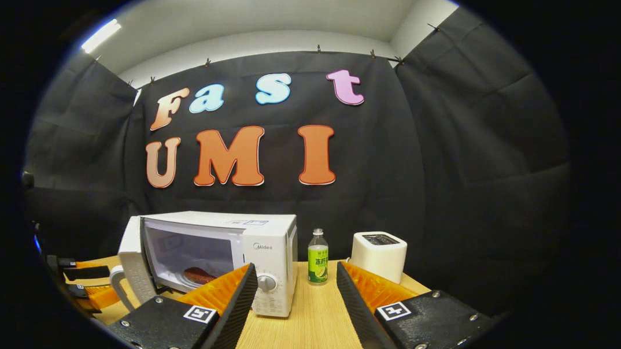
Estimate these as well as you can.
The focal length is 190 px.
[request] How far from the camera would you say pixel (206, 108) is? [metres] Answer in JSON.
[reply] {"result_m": 0.799}
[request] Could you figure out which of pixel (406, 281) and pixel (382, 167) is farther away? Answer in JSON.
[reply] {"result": "pixel (382, 167)"}
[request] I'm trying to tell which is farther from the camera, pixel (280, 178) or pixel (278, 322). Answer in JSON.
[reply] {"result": "pixel (280, 178)"}
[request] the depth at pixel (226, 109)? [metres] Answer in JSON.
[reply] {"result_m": 0.802}
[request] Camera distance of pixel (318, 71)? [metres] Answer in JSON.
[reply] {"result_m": 0.849}
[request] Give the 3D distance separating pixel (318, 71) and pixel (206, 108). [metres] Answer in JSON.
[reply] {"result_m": 0.637}
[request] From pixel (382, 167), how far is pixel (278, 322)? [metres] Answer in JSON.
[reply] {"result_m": 0.749}
